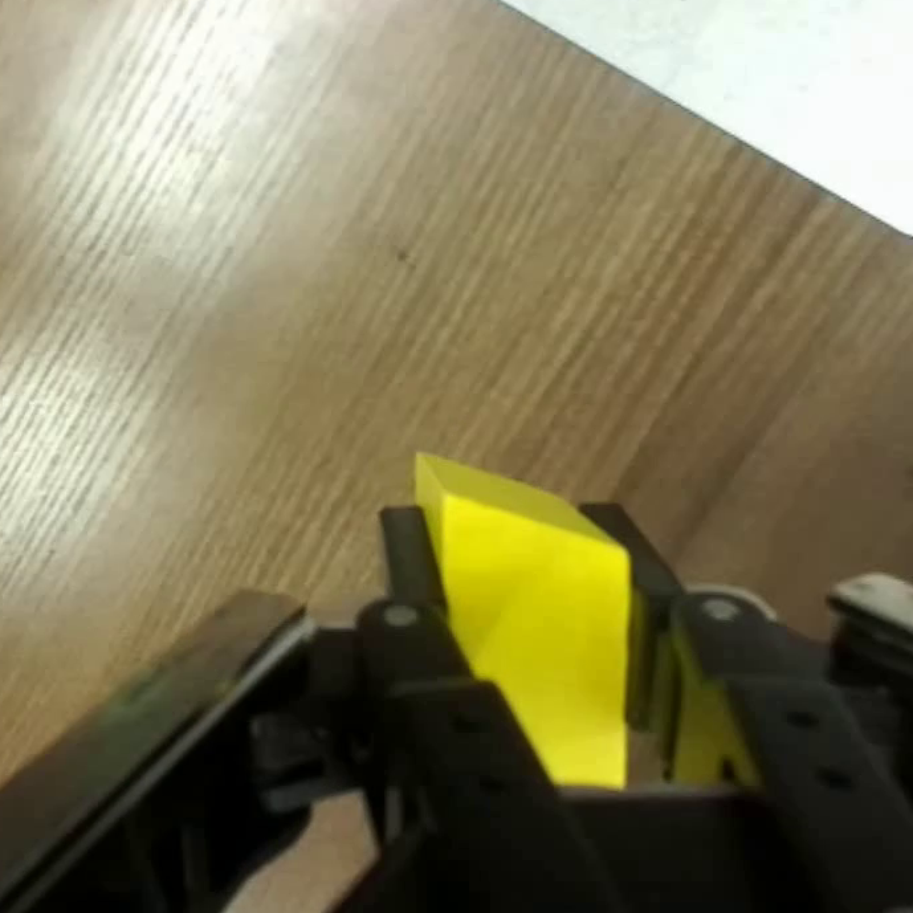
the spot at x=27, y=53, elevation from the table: 0 inches
